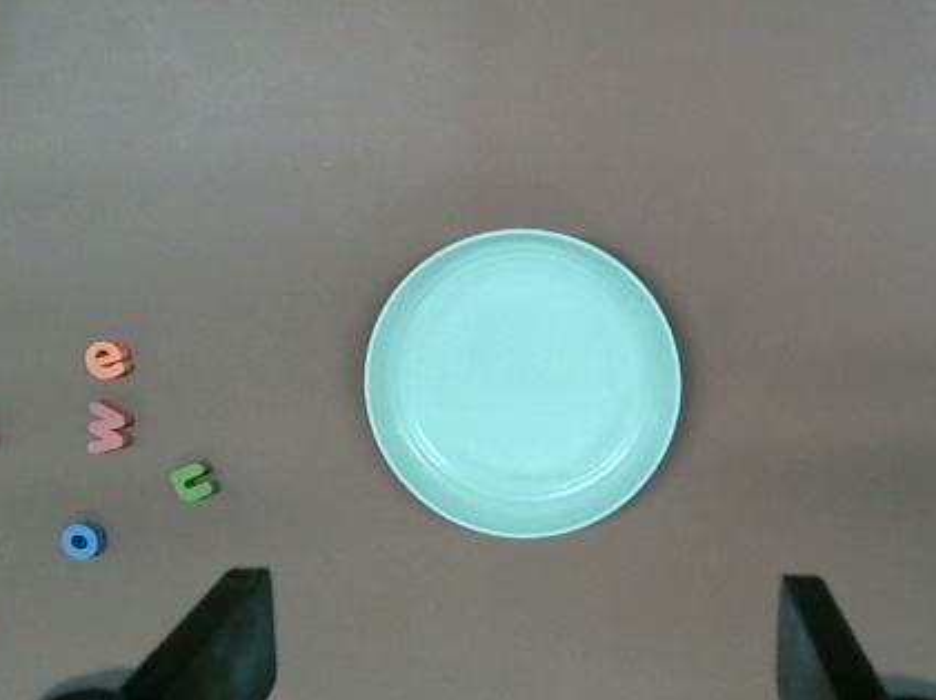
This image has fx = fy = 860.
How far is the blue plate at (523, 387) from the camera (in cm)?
54.2
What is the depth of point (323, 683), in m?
0.595
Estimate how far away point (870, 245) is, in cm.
54.7
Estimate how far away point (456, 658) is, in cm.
59.0
